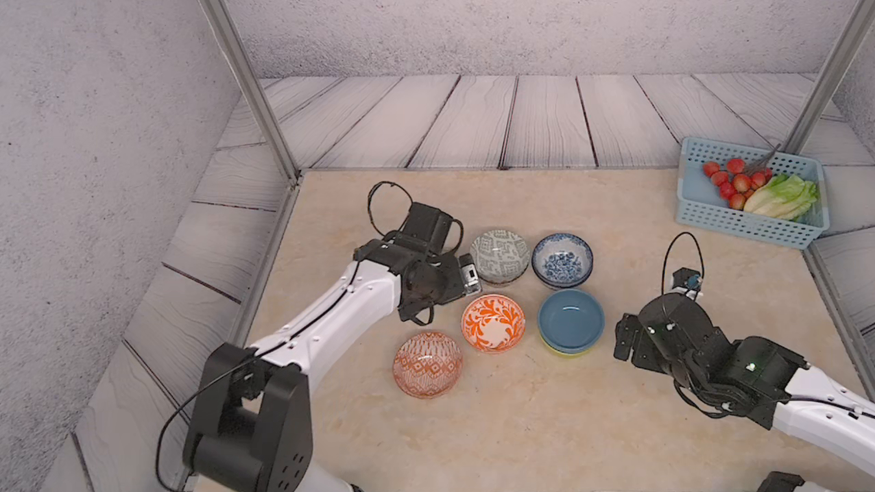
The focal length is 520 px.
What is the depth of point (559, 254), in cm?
104.2
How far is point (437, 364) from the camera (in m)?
0.91
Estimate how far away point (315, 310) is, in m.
0.53
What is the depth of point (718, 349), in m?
0.59
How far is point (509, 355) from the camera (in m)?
0.94
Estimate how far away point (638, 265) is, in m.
1.07
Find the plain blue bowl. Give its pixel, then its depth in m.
(569, 321), 0.926 m
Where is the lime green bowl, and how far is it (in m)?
(542, 338), 0.898 m
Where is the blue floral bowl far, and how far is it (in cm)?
(561, 260), 103.7 cm
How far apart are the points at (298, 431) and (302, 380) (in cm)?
4.7
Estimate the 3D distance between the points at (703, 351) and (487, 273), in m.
0.51
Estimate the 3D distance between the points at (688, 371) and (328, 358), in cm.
39.6
